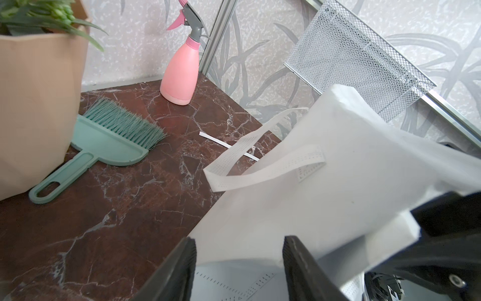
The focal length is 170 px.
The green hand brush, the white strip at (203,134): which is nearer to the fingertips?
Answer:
The green hand brush.
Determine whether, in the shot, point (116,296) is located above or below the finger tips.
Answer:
Below.
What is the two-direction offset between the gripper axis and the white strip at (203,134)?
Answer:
Left 9.5 cm / down 7.6 cm.
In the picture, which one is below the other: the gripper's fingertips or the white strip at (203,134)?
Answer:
The gripper's fingertips.
